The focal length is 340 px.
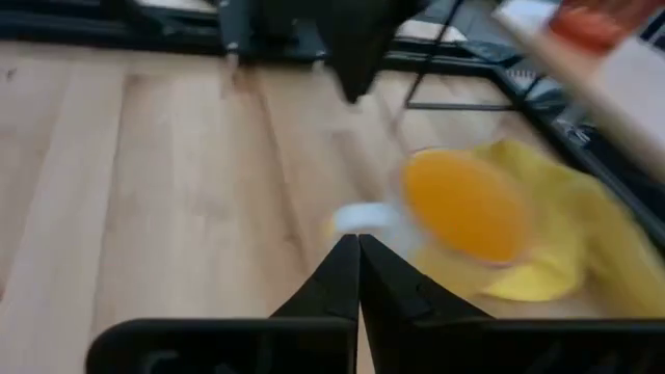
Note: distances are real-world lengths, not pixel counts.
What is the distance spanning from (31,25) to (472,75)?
21.98 inches

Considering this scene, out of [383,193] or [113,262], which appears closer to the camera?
[113,262]

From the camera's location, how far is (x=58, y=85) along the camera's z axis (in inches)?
11.94

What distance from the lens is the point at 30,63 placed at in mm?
312

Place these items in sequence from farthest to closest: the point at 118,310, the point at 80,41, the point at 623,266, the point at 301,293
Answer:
the point at 80,41 → the point at 623,266 → the point at 118,310 → the point at 301,293

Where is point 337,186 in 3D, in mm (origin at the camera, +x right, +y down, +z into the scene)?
(7, -3, 313)

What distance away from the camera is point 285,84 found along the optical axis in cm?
39.5

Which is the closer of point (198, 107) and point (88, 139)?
point (88, 139)

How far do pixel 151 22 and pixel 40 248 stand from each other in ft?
0.857

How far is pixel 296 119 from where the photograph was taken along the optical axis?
360mm

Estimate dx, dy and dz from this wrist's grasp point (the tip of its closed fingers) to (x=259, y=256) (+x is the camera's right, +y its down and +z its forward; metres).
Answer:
(-0.063, 0.030, 0.139)

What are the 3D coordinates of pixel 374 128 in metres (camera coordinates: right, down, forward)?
(0.051, -0.070, 0.386)

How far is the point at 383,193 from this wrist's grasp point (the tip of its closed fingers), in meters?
0.218

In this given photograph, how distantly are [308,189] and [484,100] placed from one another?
346 mm

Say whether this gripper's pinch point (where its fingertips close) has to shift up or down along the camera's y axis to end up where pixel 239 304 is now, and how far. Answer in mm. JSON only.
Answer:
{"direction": "down", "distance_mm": 58}

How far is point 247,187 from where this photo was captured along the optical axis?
286 millimetres

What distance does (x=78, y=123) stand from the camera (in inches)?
11.14

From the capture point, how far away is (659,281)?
11.58 inches

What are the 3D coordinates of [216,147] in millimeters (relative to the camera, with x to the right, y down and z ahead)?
(-103, -39, 306)

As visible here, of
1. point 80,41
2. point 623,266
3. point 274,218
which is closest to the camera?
point 274,218

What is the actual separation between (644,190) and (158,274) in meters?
0.511

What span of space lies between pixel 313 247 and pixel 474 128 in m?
0.297

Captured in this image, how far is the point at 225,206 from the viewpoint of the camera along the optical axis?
269 millimetres

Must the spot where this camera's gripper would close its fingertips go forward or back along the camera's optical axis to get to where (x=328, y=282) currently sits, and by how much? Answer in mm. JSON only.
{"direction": "back", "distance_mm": 37}

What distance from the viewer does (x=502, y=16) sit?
0.969 feet

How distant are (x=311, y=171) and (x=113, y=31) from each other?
0.842ft

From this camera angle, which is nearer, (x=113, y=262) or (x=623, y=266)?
(x=113, y=262)
